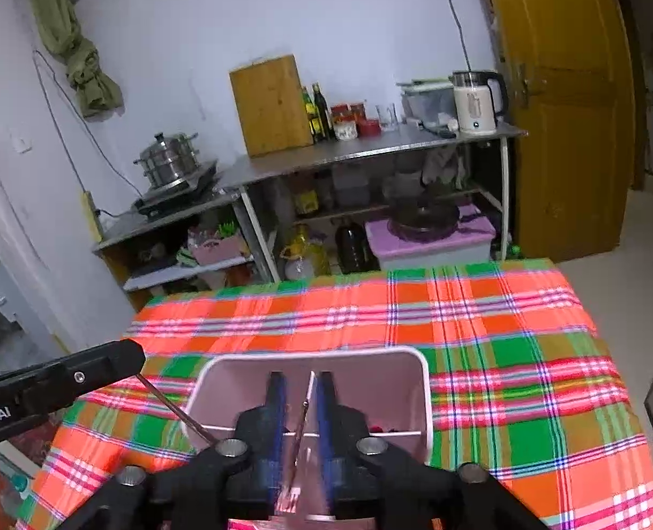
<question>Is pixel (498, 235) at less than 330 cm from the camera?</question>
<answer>yes</answer>
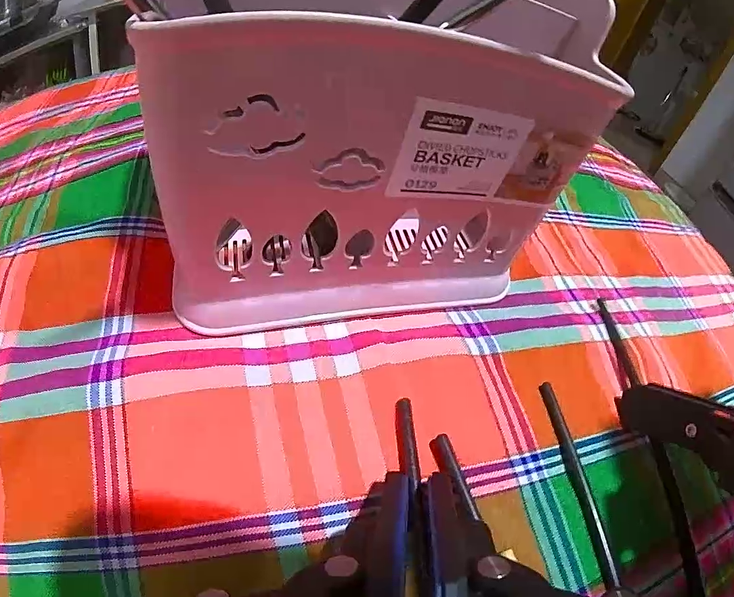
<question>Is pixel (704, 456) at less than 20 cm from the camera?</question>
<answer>yes</answer>
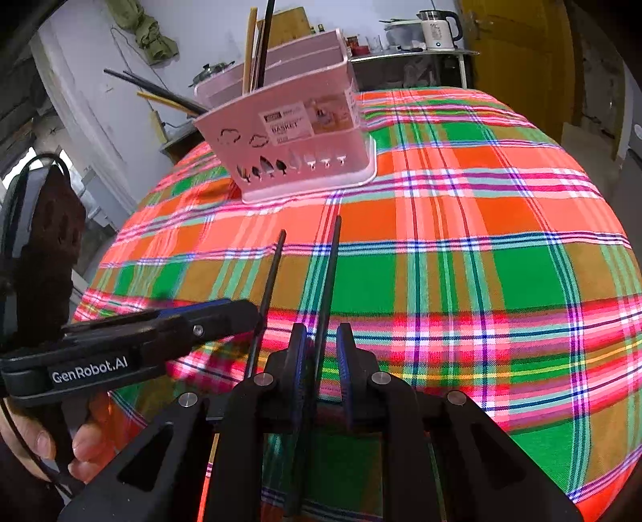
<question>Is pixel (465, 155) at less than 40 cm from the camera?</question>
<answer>yes</answer>
